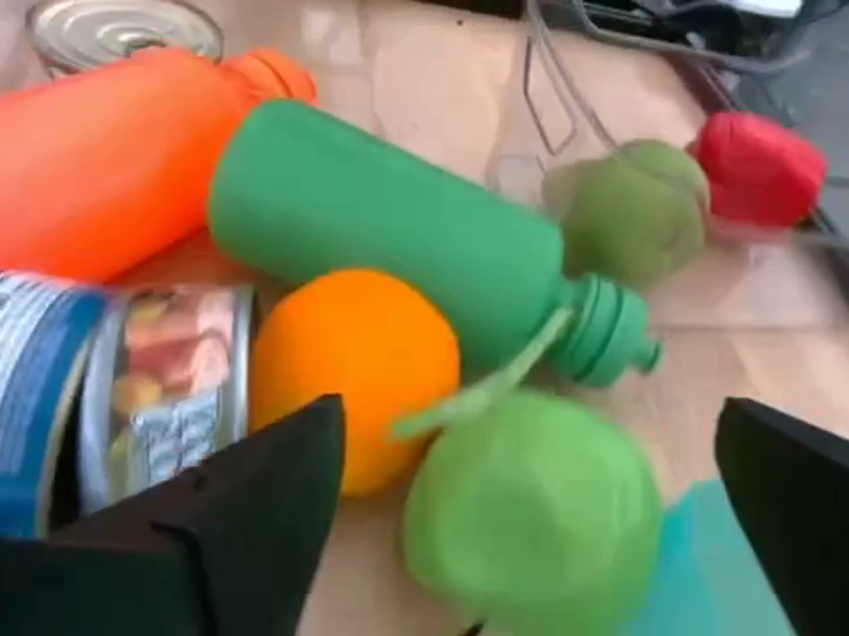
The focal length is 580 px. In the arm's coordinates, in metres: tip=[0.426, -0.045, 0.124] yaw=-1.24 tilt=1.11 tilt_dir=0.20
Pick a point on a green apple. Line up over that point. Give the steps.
Green apple: pixel (533, 513)
Spot straight below the gripper: (450, 541)
Error right in the picture ≈ 0.020 m
Error up in the picture ≈ 0.007 m
Picture right, in the arm's axes = (cos(yaw), sin(yaw)) = (cos(-1.24), sin(-1.24)) = (0.325, -0.946)
Picture up, in the arm's axes = (-sin(yaw), cos(yaw)) = (0.946, 0.325)
Move = error right × picture right + error up × picture up = 0.020 × (0.325, -0.946) + 0.007 × (0.946, 0.325) = (0.013, -0.017) m
New position = tip + move = (0.426, -0.045) + (0.013, -0.017) = (0.439, -0.062) m
Length of the move = √(0.013² + (-0.017)²) = 0.021 m
Lined up already (within 0.02 m)? 0.021 ≥ 0.02, so no
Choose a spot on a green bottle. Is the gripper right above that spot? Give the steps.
Green bottle: pixel (398, 230)
Spot straight below the gripper: (450, 541)
Error right in the picture ≈ -0.027 m
Error up in the picture ≈ 0.090 m
Picture right, in the arm's axes = (cos(yaw), sin(yaw)) = (cos(-1.24), sin(-1.24)) = (0.325, -0.946)
Picture up, in the arm's axes = (-sin(yaw), cos(yaw)) = (0.946, 0.325)
Move = error right × picture right + error up × picture up = -0.027 × (0.325, -0.946) + 0.090 × (0.946, 0.325) = (0.076, 0.055) m
New position = tip + move = (0.426, -0.045) + (0.076, 0.055) = (0.502, 0.010) m
Length of the move = √(0.076² + 0.055²) = 0.094 m
Lined up (within 0.02 m)? 0.094 ≥ 0.02, so no
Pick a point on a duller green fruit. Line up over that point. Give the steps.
Duller green fruit: pixel (639, 211)
Spot straight below the gripper: (450, 541)
Error right in the picture ≈ 0.076 m
Error up in the picture ≈ 0.147 m
Picture right, in the arm's axes = (cos(yaw), sin(yaw)) = (cos(-1.24), sin(-1.24)) = (0.325, -0.946)
Picture up, in the arm's axes = (-sin(yaw), cos(yaw)) = (0.946, 0.325)
Move = error right × picture right + error up × picture up = 0.076 × (0.325, -0.946) + 0.147 × (0.946, 0.325) = (0.164, -0.024) m
New position = tip + move = (0.426, -0.045) + (0.164, -0.024) = (0.590, -0.069) m
Length of the move = √(0.164² + (-0.024)²) = 0.166 m
Lined up already (within 0.02 m)? 0.166 ≥ 0.02, so no
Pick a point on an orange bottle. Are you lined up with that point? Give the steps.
Orange bottle: pixel (62, 159)
Spot straight below the gripper: (450, 541)
Error right in the picture ≈ -0.137 m
Error up in the picture ≈ 0.102 m
Picture right, in the arm's axes = (cos(yaw), sin(yaw)) = (cos(-1.24), sin(-1.24)) = (0.325, -0.946)
Picture up, in the arm's axes = (-sin(yaw), cos(yaw)) = (0.946, 0.325)
Move = error right × picture right + error up × picture up = -0.137 × (0.325, -0.946) + 0.102 × (0.946, 0.325) = (0.052, 0.163) m
New position = tip + move = (0.426, -0.045) + (0.052, 0.163) = (0.478, 0.118) m
Length of the move = √(0.052² + 0.163²) = 0.171 m
Lined up (within 0.02 m)? 0.171 ≥ 0.02, so no
